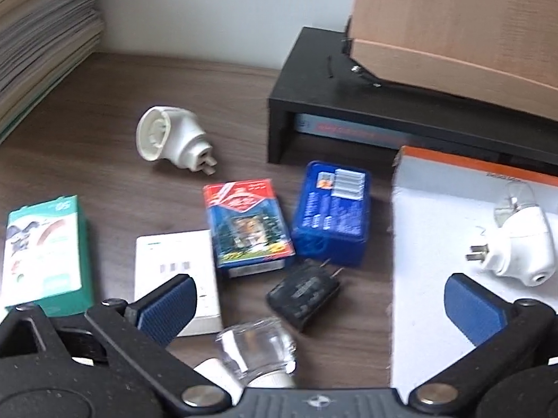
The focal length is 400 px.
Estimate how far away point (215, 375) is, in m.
0.211
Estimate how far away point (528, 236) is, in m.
0.291
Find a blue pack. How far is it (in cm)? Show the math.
Position in the image: (333, 206)
Endpoints: (297, 206), (369, 221)
Size in pixels = sqrt((369 - 297)^2 + (221 - 206)^2) = 74 px
Real size: about 5.8 cm
Distance from the camera = focal length * real size / size in pixels = 400 * 5.8 / 74 = 31.4 cm
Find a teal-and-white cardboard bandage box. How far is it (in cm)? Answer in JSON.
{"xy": [45, 266], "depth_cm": 23.8}
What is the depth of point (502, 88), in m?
0.369
